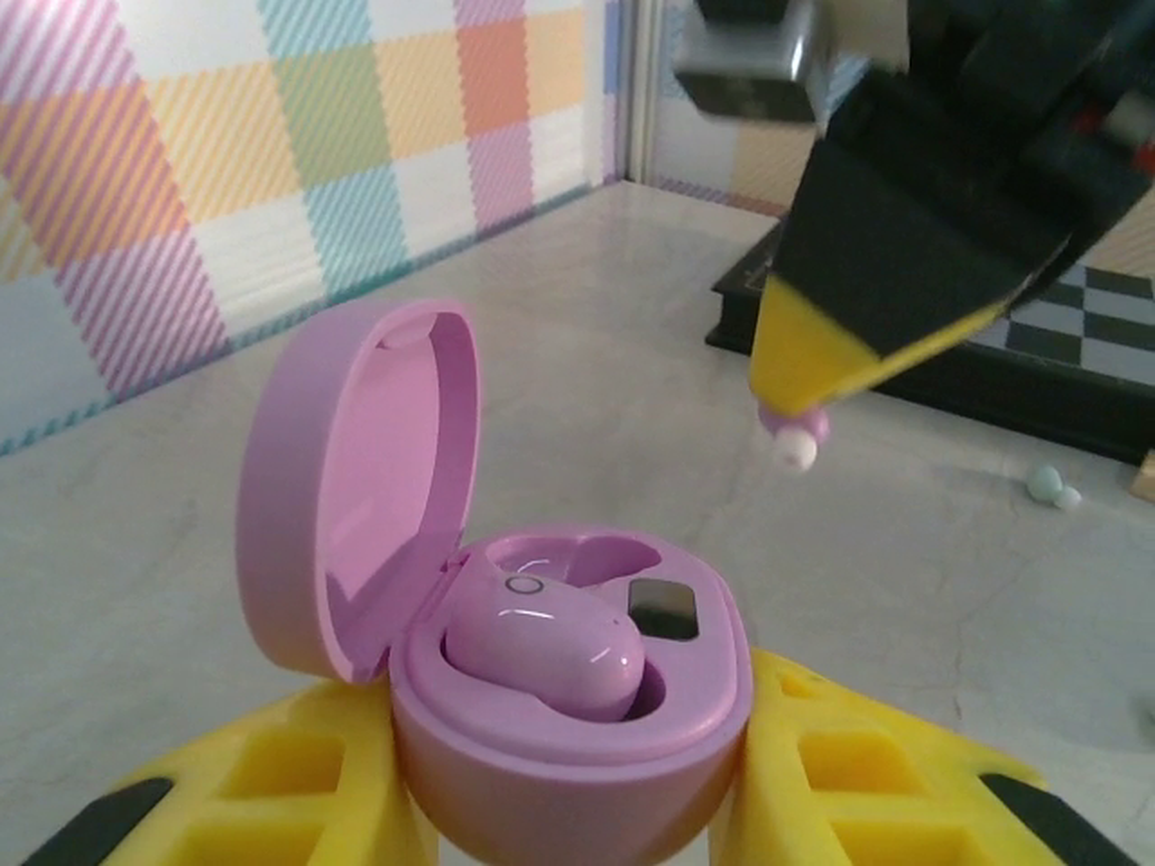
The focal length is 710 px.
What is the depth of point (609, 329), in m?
0.514
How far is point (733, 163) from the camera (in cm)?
78.0
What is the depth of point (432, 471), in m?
0.109
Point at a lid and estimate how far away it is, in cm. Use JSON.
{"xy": [361, 488], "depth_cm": 8.8}
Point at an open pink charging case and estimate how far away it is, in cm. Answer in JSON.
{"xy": [574, 722], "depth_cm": 6.3}
